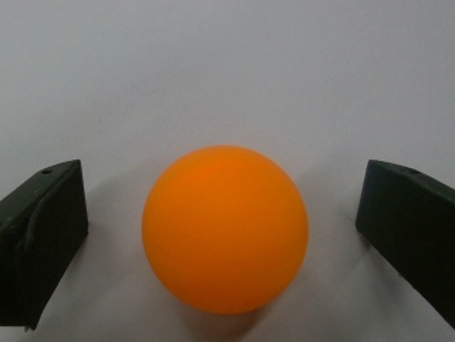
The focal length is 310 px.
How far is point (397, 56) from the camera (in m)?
0.128
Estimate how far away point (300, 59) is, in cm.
12.8
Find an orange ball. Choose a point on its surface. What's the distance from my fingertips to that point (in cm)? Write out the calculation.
Where the fingertips would meet: at (216, 176), depth ≈ 11.2 cm
Orange ball: at (228, 248), depth ≈ 6.5 cm
Forward = object depth - fingertip depth = 6.5 - 11.2 = -4.7 cm
Right of the fingertips ≈ -0.2 cm
Down from the fingertips ≈ 1.4 cm
Total distance = √(forward² + right² + down²) = √((-4.7)² + (-0.2)² + 1.4²) = 4.9 cm
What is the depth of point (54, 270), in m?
0.072
